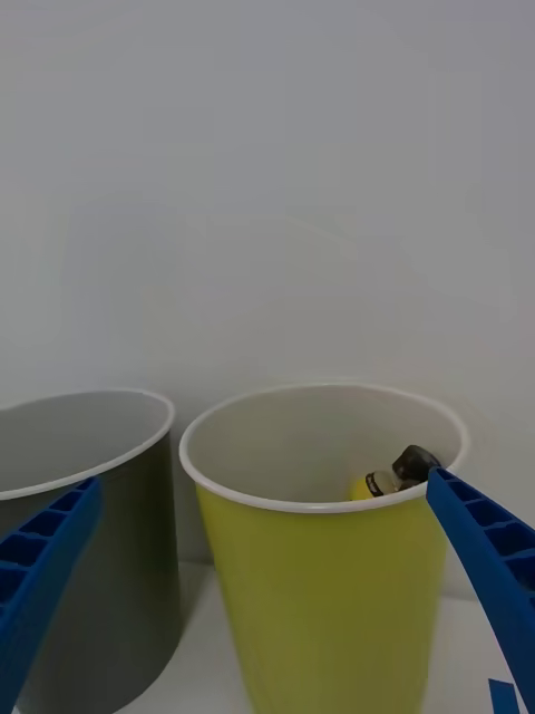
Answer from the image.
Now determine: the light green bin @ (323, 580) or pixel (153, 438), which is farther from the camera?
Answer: pixel (153, 438)
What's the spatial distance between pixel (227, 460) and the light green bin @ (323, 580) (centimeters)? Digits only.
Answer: 14.9
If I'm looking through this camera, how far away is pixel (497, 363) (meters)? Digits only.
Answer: 0.381
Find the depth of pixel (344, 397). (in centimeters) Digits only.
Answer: 41.3
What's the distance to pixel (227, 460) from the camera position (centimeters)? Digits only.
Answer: 38.3
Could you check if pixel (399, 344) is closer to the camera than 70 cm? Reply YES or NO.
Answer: YES.
